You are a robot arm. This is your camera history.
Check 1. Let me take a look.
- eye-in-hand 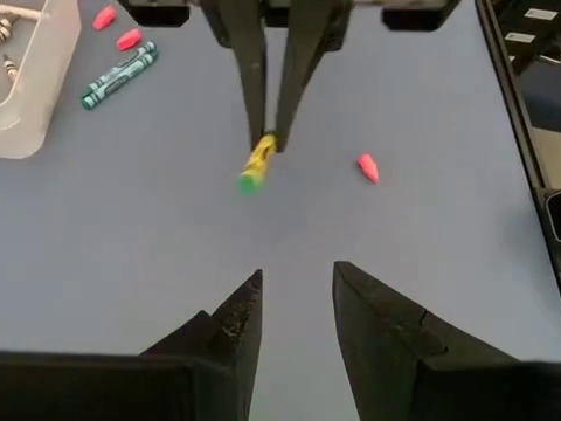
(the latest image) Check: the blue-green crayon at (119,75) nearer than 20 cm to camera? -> No.
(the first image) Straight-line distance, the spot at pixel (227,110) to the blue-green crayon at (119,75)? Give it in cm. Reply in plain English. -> It's about 10.1 cm.
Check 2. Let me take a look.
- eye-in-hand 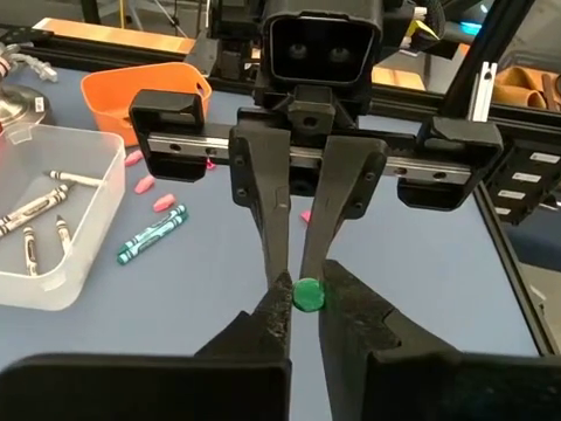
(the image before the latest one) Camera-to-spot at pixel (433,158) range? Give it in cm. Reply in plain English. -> The spot at pixel (433,158) sits about 36.1 cm away.
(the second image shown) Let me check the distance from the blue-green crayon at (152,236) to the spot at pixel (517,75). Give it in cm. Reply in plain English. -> It's about 111.6 cm.
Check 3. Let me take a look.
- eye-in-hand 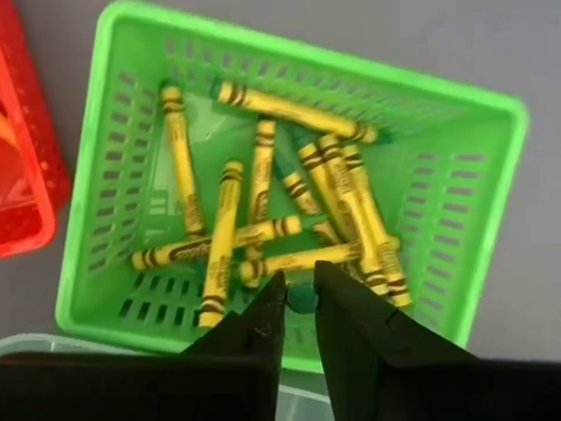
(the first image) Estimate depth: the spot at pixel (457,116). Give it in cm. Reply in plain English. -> About 39.1 cm from the camera.
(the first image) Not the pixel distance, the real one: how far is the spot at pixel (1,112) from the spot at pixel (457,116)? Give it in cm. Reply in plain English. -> Estimated: 39.3 cm.
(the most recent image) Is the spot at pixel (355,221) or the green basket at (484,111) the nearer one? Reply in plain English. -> The green basket at (484,111) is closest.
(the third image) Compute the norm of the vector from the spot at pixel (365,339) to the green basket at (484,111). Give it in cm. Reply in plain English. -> It comes to 11.4 cm.
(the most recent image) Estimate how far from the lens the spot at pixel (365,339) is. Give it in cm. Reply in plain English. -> Its depth is about 6.7 cm.
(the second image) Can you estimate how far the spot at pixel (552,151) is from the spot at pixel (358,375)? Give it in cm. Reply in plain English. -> It comes to 72.4 cm.
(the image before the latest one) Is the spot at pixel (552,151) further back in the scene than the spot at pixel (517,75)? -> No.
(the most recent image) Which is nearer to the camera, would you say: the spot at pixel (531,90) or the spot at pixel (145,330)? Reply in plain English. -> The spot at pixel (145,330) is nearer the lens.
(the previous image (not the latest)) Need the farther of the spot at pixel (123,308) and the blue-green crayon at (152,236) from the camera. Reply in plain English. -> The blue-green crayon at (152,236), by depth.
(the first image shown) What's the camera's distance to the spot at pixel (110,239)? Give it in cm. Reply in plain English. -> Maybe 27.3 cm.
